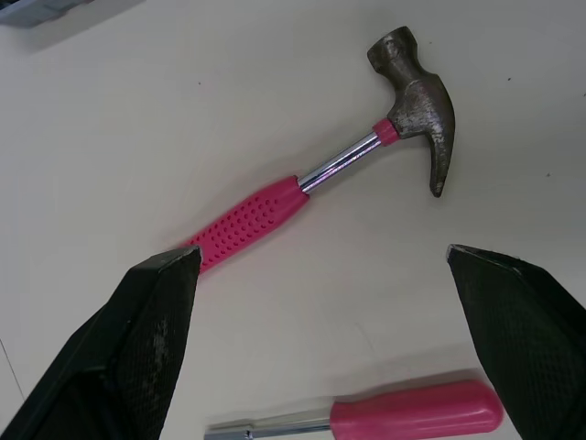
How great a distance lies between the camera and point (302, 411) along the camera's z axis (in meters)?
0.222

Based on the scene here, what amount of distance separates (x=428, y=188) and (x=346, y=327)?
8.7 centimetres

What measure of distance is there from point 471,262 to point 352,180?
0.100 metres

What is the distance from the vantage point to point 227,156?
0.648 feet

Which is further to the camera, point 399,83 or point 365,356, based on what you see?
point 365,356

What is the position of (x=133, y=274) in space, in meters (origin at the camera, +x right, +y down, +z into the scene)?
(-0.032, 0.011, 0.073)

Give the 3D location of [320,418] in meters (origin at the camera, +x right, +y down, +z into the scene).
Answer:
(0.017, 0.121, 0.221)

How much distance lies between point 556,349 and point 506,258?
2.3 centimetres

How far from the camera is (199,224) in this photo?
0.210 metres

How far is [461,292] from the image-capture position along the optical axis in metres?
0.095

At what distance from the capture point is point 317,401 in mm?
218

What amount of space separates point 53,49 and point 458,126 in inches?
8.79

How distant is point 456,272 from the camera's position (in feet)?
0.321

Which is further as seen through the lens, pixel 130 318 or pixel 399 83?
pixel 399 83

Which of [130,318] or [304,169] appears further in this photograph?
[304,169]

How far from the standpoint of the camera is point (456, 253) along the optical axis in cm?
9.7

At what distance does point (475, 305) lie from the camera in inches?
3.46

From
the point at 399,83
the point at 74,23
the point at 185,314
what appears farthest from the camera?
the point at 74,23

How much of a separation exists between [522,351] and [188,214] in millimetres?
178

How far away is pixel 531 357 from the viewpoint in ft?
0.221

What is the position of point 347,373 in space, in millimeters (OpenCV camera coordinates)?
(31, 89, 209)

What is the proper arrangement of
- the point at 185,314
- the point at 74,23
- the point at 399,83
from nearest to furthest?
the point at 185,314, the point at 399,83, the point at 74,23

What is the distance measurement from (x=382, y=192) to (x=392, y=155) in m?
0.019
